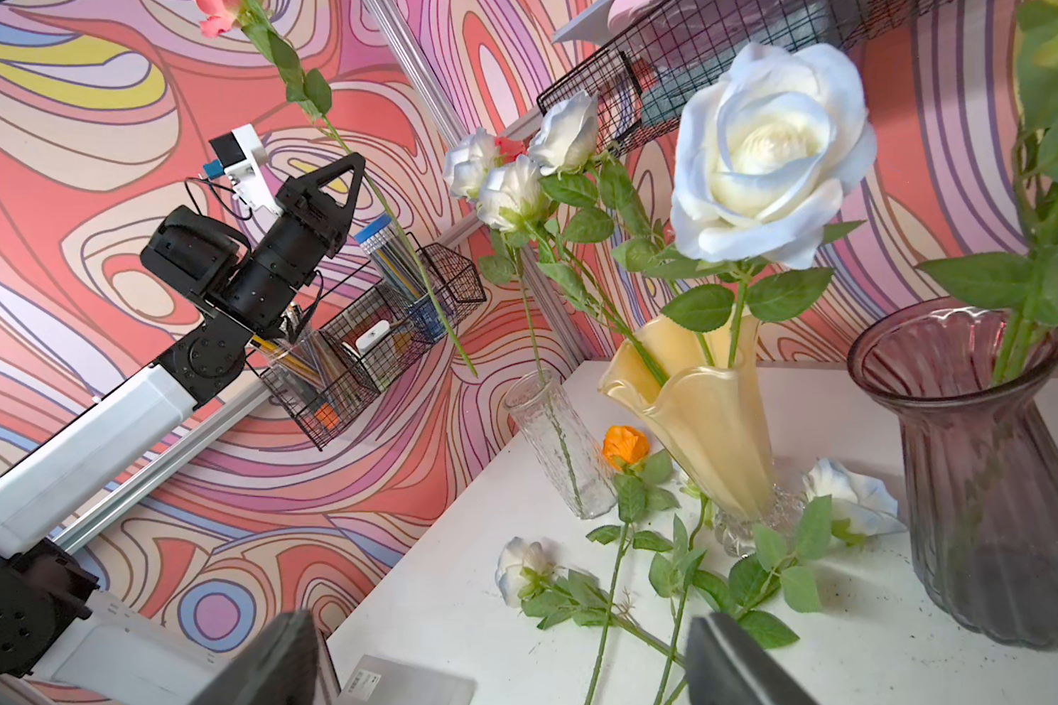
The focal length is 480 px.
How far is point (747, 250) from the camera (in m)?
0.198
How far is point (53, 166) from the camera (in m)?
0.636
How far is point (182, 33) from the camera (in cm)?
70.8
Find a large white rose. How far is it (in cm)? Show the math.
Location: (777, 133)
Endpoints: (768, 258), (783, 49)
Span in the image = sqrt((783 - 768)**2 + (258 - 49)**2) = 210 px
Real span ~ 8.1 cm
Distance = focal length * real span / span in the image = 480 * 8.1 / 210 = 18.5 cm
